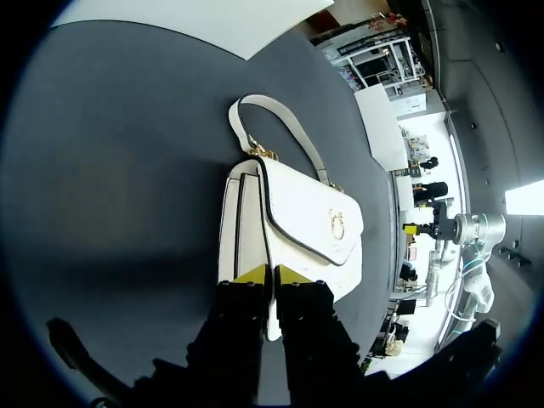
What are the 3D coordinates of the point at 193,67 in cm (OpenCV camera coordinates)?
(-8.6, -14.8, 14.2)

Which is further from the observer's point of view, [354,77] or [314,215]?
[354,77]

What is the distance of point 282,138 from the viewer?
0.750ft

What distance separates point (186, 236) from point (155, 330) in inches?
3.48

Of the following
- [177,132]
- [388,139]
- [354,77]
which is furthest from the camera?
[354,77]

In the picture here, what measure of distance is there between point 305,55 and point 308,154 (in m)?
0.331

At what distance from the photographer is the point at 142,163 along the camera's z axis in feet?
0.361

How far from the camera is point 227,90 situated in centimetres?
17.4

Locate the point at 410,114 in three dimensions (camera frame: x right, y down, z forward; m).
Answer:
(4.176, -2.648, 3.689)

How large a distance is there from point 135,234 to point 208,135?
10.9 cm

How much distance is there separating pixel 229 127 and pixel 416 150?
6325 millimetres

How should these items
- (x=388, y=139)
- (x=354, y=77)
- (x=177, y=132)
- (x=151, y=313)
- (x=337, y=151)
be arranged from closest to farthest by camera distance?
(x=151, y=313)
(x=177, y=132)
(x=337, y=151)
(x=388, y=139)
(x=354, y=77)

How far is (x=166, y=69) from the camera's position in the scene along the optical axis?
119 millimetres

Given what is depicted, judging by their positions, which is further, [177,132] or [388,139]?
[388,139]

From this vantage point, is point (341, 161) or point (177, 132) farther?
point (341, 161)

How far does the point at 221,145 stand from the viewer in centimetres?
16.4

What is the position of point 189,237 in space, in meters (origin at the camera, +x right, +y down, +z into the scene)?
(-0.067, 0.028, 0.134)

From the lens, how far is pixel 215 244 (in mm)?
149

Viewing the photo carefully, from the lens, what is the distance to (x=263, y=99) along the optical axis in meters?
0.198

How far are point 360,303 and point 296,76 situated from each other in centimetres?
58.2

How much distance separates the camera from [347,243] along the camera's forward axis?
179 millimetres

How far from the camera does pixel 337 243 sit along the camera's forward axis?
0.546ft

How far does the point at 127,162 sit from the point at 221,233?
98mm
